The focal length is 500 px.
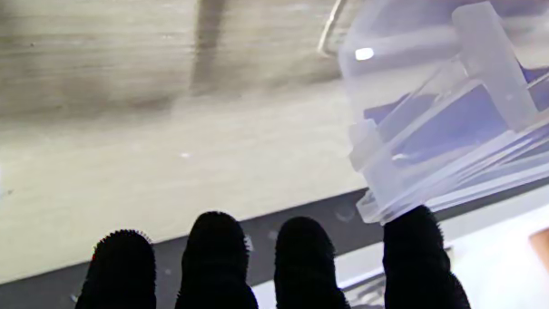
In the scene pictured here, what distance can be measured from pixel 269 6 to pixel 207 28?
2.0cm

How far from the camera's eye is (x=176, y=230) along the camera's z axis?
1.479ft

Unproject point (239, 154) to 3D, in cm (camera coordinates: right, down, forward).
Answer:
(-1.9, -0.1, 28.8)

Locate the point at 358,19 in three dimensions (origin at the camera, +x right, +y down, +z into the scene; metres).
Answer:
(0.027, -0.043, 0.151)

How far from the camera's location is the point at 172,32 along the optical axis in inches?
5.92

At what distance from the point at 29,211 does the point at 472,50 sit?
0.259m

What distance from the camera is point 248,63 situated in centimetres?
18.4

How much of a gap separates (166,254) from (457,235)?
0.330 m

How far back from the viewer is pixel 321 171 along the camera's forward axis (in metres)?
0.404

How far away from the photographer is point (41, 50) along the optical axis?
143 mm

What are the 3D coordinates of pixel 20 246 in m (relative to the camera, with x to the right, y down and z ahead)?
(-0.159, 0.057, 0.350)

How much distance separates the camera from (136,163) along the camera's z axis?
10.07 inches

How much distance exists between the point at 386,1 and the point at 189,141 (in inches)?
5.37

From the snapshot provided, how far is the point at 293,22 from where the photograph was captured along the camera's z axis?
6.37 inches

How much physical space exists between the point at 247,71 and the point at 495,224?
513mm

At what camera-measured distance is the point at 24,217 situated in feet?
0.944

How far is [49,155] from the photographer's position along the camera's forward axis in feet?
0.707
